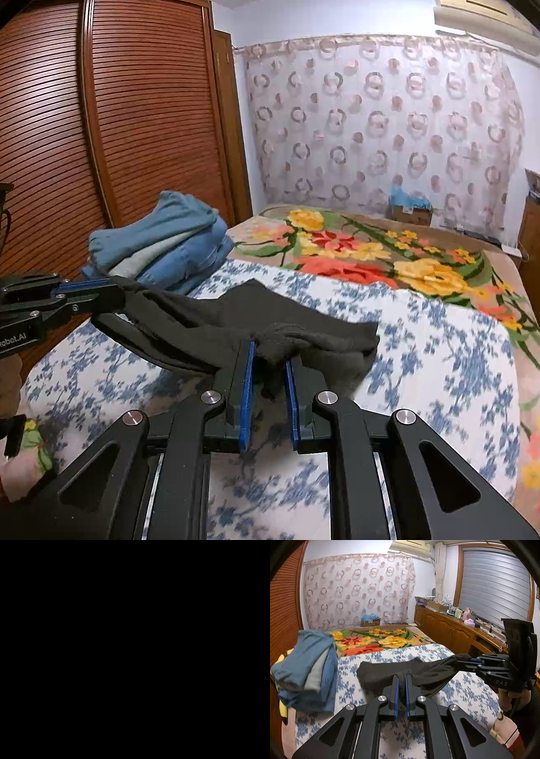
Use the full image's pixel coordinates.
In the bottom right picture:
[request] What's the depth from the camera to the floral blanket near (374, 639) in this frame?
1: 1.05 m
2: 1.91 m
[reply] 1
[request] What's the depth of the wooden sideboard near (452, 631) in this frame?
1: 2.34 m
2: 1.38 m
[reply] 2
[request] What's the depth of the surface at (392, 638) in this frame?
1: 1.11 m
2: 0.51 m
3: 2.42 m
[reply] 1
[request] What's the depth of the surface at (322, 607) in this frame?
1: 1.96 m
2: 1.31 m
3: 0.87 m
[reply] 2
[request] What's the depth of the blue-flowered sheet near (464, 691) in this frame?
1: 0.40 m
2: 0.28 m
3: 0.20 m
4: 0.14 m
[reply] 2
